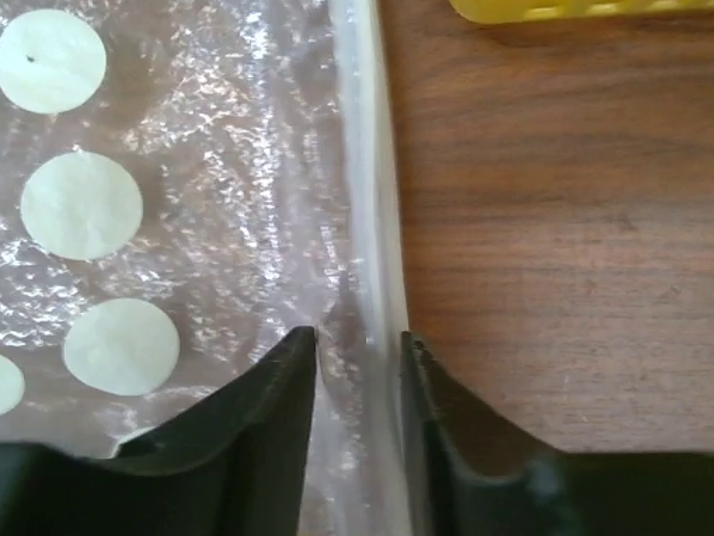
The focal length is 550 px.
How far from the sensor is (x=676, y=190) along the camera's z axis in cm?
14.7

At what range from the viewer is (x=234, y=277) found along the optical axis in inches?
6.34

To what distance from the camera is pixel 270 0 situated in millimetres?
153

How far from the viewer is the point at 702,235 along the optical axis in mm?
147

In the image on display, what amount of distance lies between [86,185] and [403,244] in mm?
94

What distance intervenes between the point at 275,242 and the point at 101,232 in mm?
52

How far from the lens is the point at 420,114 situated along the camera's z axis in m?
0.157

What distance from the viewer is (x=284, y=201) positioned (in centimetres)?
15.7

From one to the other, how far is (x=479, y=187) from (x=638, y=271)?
52 mm

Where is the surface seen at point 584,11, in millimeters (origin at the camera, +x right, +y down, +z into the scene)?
(56, -64, 130)

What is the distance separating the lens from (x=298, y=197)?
15.6 cm

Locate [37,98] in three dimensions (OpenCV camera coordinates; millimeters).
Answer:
(-93, -49, 162)

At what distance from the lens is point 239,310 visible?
0.531 ft

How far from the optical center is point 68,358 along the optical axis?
167mm

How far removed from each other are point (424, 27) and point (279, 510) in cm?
12.9

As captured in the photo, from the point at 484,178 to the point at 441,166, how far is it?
0.043 ft

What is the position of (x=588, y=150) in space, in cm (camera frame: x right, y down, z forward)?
(6.5, -3.3, 15.0)
